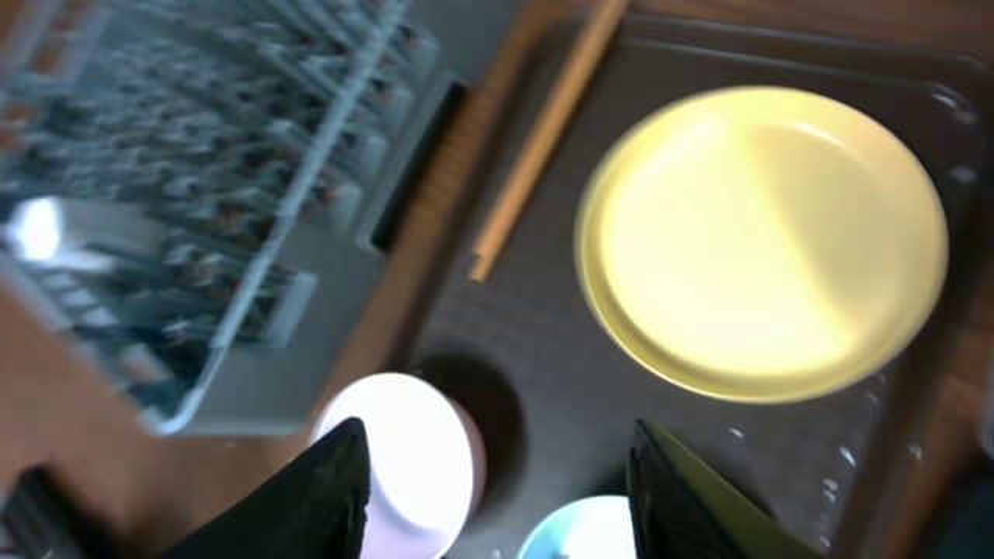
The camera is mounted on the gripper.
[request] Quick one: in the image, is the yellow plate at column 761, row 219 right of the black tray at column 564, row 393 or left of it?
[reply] right
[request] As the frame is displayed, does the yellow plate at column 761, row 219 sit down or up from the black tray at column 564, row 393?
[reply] up
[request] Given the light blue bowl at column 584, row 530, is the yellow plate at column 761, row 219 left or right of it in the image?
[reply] right
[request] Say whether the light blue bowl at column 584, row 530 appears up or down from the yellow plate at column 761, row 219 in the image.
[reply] down
